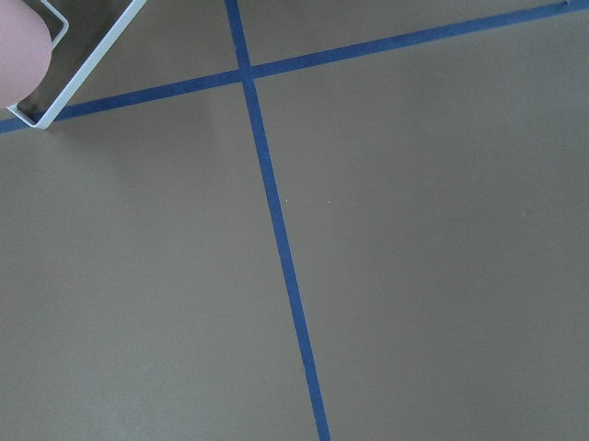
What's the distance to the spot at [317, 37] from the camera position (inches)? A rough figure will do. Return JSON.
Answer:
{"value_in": 14}
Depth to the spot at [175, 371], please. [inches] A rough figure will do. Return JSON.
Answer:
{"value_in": 14}
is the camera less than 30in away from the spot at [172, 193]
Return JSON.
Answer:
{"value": true}
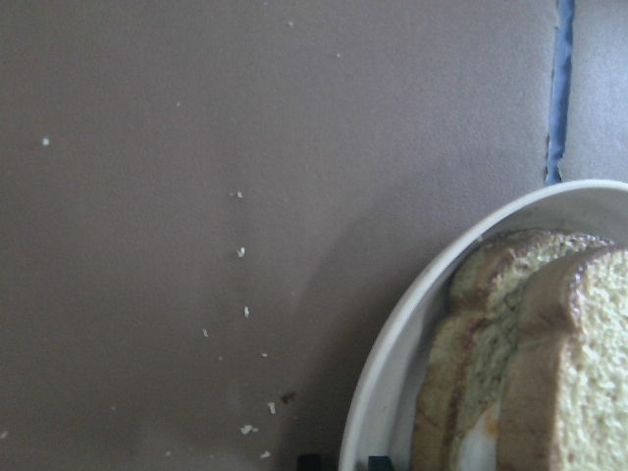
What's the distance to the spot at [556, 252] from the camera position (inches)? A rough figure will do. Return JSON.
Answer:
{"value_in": 6}
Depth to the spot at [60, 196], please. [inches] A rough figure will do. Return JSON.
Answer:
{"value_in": 5}
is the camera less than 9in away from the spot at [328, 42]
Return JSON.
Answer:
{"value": true}
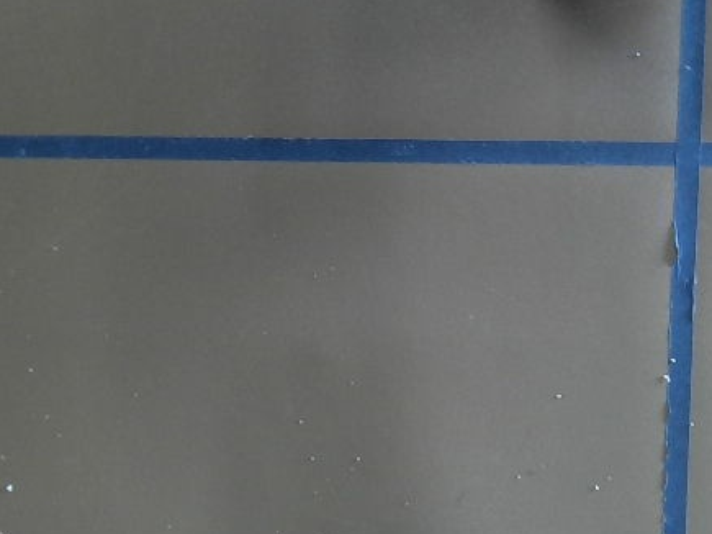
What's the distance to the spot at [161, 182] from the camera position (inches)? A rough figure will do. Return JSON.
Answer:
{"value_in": 13}
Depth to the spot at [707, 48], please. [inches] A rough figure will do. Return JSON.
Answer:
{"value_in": 12}
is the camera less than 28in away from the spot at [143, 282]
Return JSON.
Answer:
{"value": true}
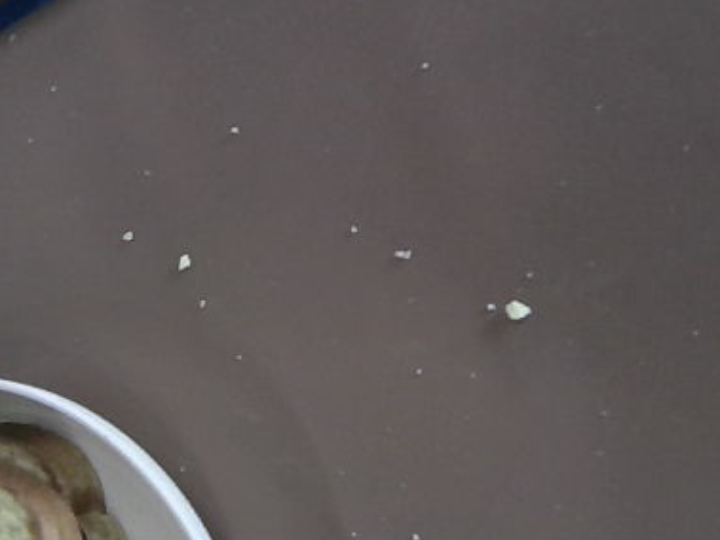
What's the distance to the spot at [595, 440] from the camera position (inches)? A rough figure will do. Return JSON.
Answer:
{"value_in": 10}
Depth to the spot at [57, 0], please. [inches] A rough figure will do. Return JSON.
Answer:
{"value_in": 12}
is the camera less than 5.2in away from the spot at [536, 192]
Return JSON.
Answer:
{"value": false}
